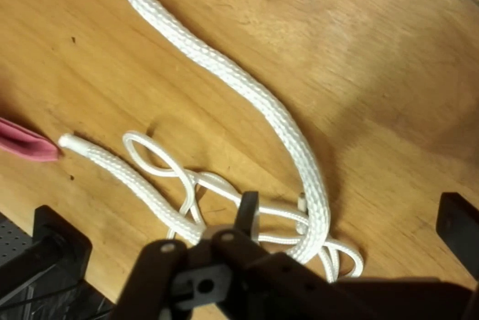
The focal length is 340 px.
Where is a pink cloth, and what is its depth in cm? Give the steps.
Pixel: (16, 139)
Edge pixels: (17, 155), (28, 130)
Size in the image = √((28 − 17)² + (155 − 130)²) = 27 px
Physical size ≈ 2.6 cm
Depth = focal length × physical size ÷ size in the image = 340 × 2.6 ÷ 27 = 32.7 cm
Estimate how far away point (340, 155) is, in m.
0.217
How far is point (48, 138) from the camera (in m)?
0.330
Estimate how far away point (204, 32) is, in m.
0.218
